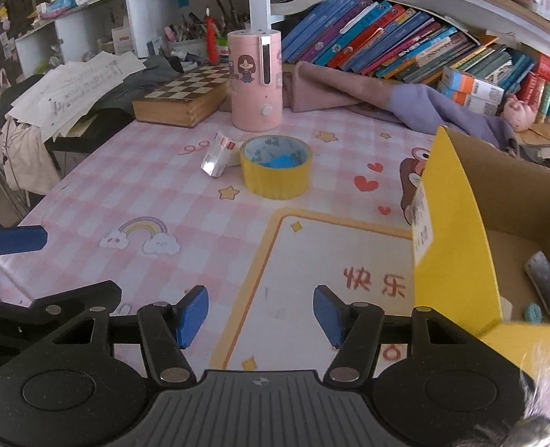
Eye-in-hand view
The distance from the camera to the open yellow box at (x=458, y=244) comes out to 18.2 centimetres.
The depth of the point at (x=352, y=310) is 9.2 centimetres.
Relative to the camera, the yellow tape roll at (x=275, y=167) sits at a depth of 35.2 centimetres.
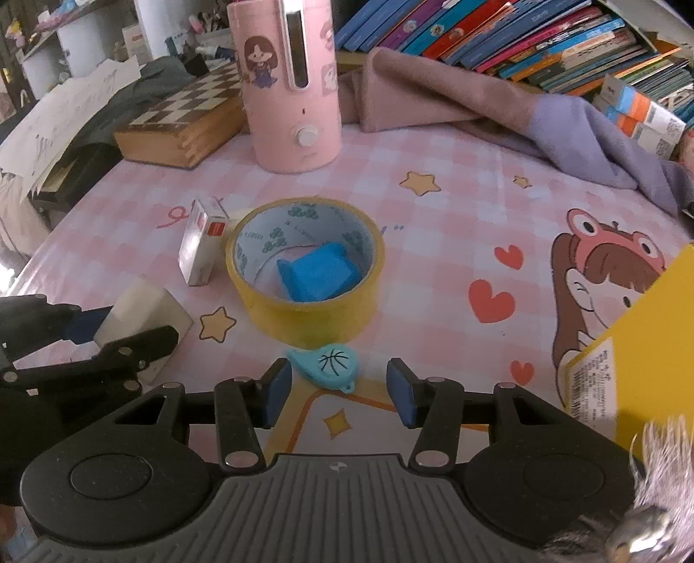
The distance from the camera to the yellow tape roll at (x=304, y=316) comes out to 16.0 centimetres.
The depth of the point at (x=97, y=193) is 30.9 centimetres.
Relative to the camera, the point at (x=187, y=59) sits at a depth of 44.2 centimetres.
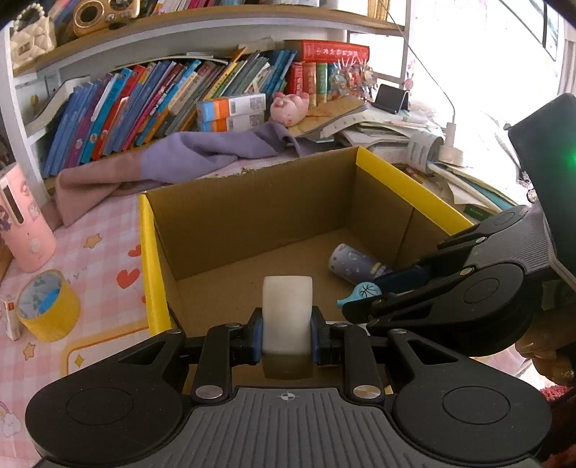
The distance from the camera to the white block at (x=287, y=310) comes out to 12.5 centimetres.
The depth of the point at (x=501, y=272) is 9.7 centimetres.
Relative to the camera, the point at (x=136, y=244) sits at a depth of 33.8 centimetres.
